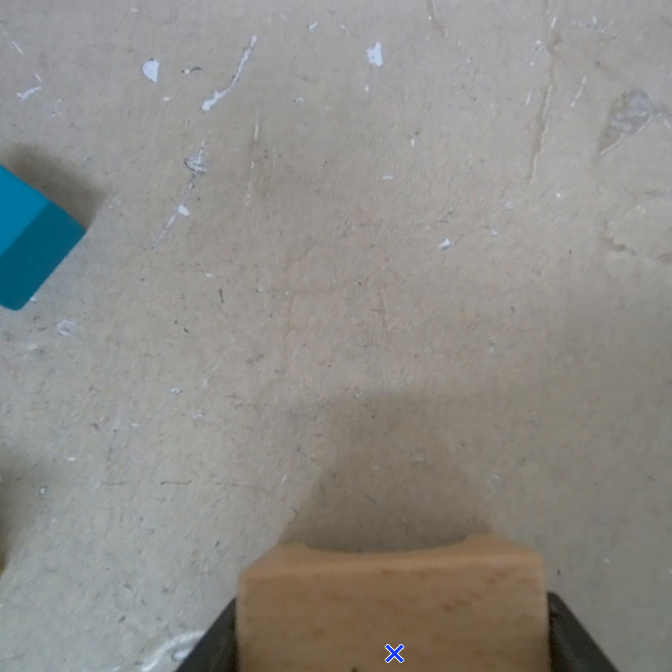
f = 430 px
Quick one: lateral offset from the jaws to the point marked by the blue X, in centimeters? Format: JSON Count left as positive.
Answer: {"left_cm": -0.2}
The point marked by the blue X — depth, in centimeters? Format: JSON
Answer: {"value_cm": 8.0}
